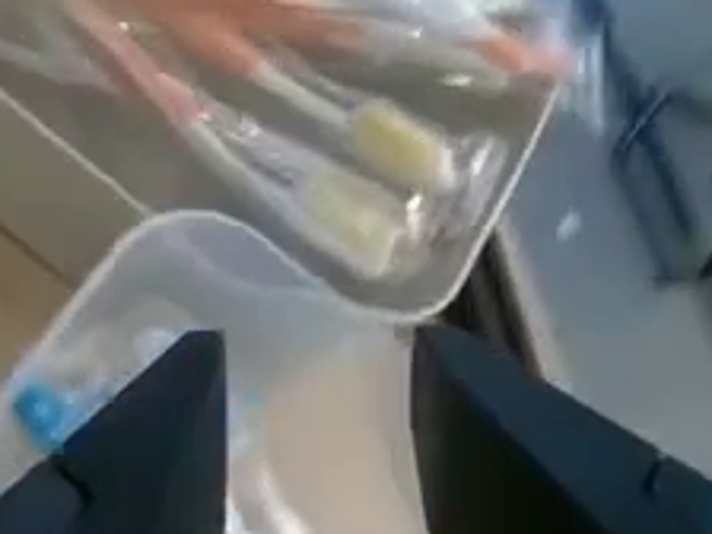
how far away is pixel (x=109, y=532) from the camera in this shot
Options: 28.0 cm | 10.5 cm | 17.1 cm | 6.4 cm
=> 6.4 cm
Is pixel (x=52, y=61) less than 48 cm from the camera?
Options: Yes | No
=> Yes
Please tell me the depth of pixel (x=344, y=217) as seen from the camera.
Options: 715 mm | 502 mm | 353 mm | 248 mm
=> 248 mm
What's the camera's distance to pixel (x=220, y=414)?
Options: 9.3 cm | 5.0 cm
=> 9.3 cm
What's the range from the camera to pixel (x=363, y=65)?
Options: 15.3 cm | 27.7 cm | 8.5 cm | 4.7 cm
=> 27.7 cm
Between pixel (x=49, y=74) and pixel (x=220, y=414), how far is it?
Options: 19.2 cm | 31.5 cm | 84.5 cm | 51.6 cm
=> 19.2 cm
